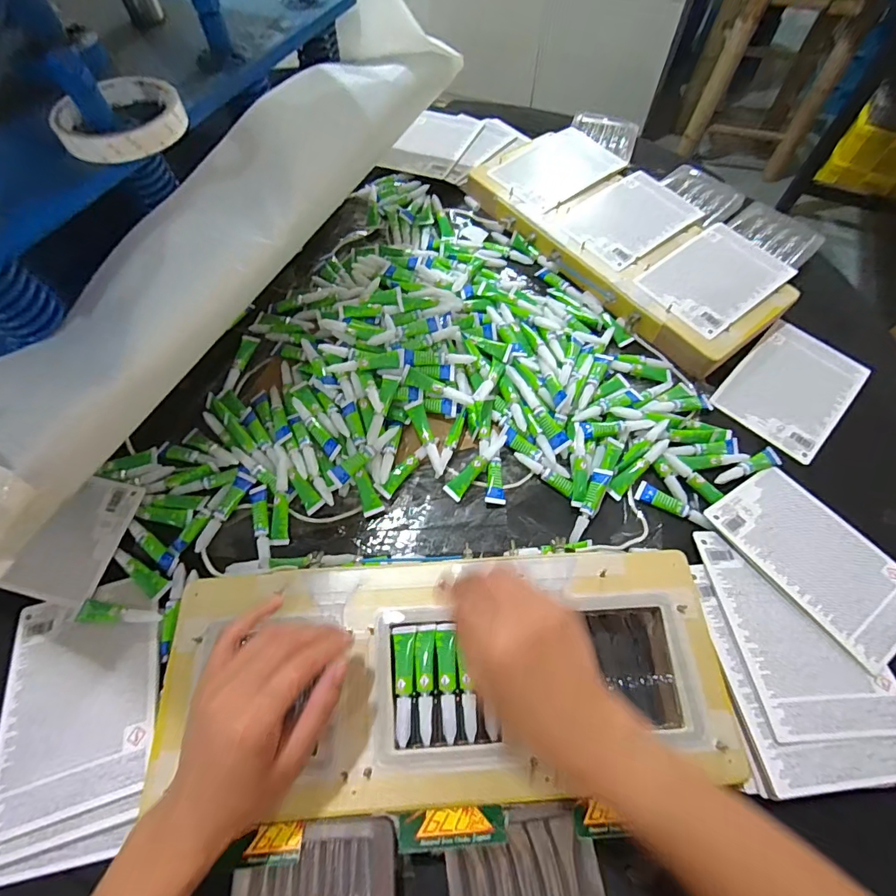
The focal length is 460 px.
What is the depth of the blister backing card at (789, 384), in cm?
51.9
